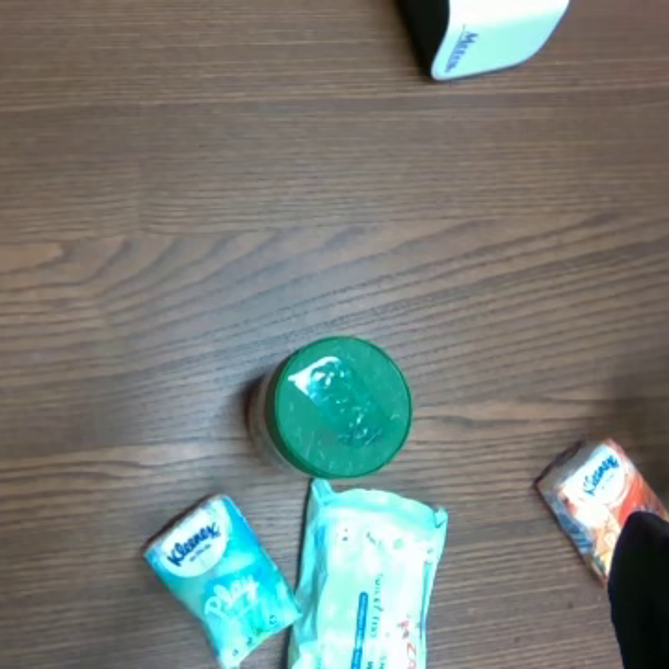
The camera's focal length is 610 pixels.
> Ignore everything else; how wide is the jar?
6.8 centimeters.
